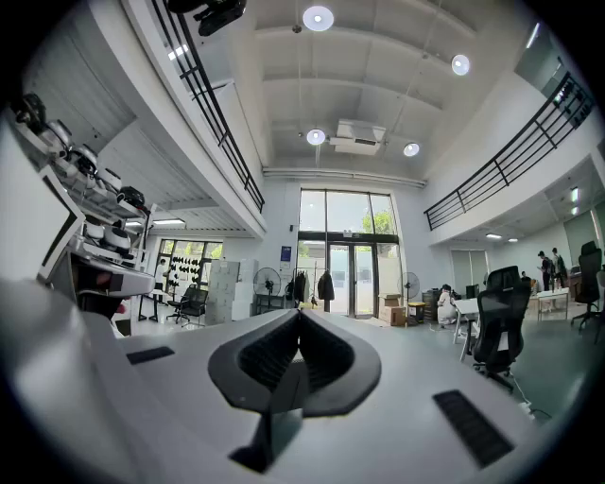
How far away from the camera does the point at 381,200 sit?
504.4 cm

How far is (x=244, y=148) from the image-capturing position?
3.247 m

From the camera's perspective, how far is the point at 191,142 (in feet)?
4.119

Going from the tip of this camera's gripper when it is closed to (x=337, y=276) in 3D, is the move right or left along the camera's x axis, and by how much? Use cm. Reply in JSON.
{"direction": "right", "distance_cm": 114.3}

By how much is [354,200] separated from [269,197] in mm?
3077

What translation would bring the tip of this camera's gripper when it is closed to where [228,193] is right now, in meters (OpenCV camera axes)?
(-1.269, -0.869, 2.156)

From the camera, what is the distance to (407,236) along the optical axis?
4299 mm

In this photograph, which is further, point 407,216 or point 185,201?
point 407,216

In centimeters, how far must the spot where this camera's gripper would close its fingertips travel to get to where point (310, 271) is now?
428.8

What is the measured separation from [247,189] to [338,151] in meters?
3.175

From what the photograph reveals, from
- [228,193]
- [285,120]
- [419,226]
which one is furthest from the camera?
[419,226]

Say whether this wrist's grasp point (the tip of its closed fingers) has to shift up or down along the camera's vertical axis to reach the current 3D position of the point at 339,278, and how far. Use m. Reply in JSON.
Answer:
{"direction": "down", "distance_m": 1.147}

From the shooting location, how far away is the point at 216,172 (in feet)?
6.128

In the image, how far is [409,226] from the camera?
4.399 m

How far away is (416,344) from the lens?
71.06 inches

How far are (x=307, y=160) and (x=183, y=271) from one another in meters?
6.269

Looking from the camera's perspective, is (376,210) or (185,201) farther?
(376,210)

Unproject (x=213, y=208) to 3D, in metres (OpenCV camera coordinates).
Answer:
(-1.799, -0.646, 2.603)

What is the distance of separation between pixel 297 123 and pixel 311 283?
5052 millimetres

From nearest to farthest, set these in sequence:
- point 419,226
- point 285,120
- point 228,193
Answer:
1. point 228,193
2. point 285,120
3. point 419,226

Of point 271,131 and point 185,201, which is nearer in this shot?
point 185,201

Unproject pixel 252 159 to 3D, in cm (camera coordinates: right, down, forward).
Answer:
(-148.2, -245.6, 388.0)

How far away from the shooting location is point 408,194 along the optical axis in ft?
15.619

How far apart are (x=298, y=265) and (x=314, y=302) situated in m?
1.267

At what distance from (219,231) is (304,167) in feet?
12.352

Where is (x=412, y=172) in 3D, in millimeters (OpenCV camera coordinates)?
(4703, -2879, 4850)

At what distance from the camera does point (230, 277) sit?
366.4 centimetres
